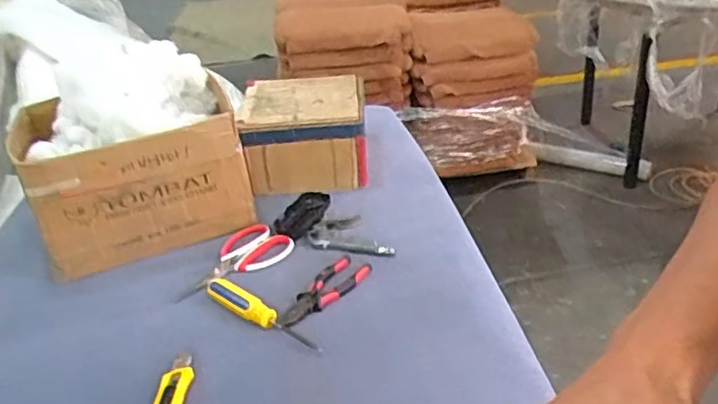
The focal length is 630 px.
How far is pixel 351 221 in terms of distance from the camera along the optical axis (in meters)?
0.988

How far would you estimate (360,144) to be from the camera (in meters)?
1.069

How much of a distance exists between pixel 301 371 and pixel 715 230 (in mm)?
507

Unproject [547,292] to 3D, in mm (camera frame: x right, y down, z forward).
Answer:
(580, 278, 1941)

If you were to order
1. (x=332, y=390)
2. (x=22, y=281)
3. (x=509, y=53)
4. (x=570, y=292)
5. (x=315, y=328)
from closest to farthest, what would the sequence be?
(x=332, y=390), (x=315, y=328), (x=22, y=281), (x=570, y=292), (x=509, y=53)

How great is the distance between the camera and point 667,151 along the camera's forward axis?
2489 mm

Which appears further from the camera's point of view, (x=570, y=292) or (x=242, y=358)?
(x=570, y=292)

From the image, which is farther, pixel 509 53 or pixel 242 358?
pixel 509 53

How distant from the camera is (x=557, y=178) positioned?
8.462ft

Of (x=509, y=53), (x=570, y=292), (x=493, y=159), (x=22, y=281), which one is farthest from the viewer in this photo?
(x=493, y=159)

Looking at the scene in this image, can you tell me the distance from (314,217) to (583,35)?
1988 mm

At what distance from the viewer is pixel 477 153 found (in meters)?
2.441

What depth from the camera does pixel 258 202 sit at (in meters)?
1.115

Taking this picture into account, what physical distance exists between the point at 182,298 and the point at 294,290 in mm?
158

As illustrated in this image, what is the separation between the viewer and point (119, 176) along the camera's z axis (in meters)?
0.870

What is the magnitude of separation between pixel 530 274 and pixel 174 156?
1.459 metres

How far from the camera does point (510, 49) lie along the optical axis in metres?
2.253

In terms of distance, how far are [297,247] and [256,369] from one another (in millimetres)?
253

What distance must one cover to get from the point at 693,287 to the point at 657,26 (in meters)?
1.930

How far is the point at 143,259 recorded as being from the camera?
3.159 feet

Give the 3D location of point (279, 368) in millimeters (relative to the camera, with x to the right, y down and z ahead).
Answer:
(-92, 191, 727)

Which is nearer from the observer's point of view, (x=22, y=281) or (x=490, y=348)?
(x=490, y=348)

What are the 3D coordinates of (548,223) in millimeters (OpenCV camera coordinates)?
(718, 81, 2391)
